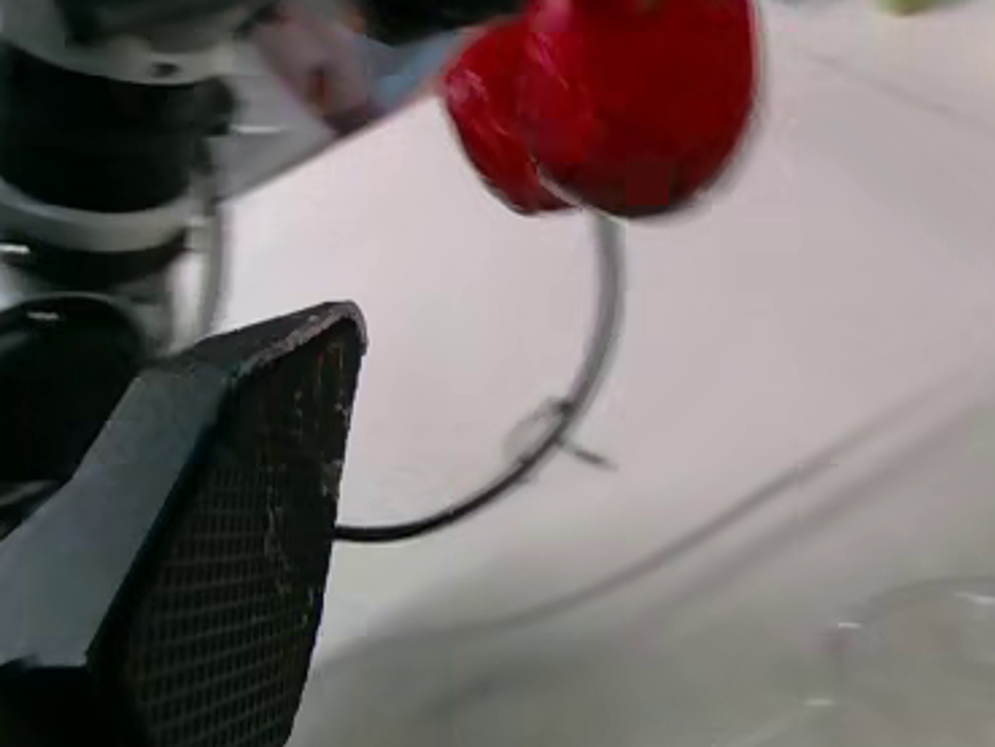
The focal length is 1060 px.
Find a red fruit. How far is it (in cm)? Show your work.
Position in the image: (640, 87)
Opposite edges: (522, 81), (757, 92)
Size in the image = √((757 − 522)² + (92 − 81)²) = 235 px
True size ≈ 2.4 cm
Distance from the camera = focal length × true size ÷ size in the image = 1060 × 2.4 ÷ 235 = 10.8 cm
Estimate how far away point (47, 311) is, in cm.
28.9
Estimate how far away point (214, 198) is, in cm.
32.6
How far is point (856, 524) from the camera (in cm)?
32.5
